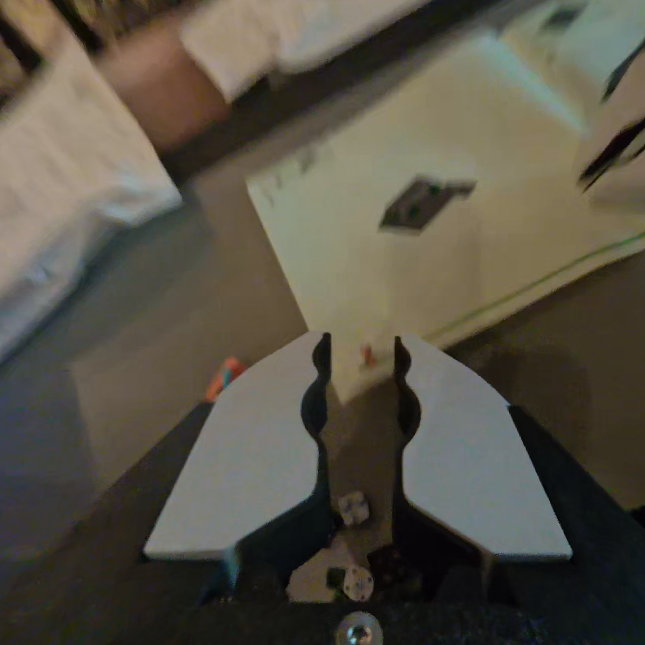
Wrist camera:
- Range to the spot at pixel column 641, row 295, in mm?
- Along the camera's viewing axis, the spot at pixel column 641, row 295 is 182 millimetres out.
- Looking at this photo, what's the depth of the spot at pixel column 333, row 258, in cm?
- Along the camera's viewing axis, the spot at pixel column 333, row 258 is 25.0 centimetres out.
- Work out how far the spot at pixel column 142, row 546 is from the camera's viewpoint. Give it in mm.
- Relative to the camera, the spot at pixel column 142, row 546 sits at a depth of 63 millimetres.
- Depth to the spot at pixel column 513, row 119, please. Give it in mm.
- The spot at pixel column 513, row 119 is at a depth of 248 millimetres.
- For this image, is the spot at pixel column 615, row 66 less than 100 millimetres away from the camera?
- no
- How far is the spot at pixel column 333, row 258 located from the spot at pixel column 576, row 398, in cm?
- distance from the spot at pixel column 333, row 258 to the spot at pixel column 576, row 398 is roughly 15.5 centimetres
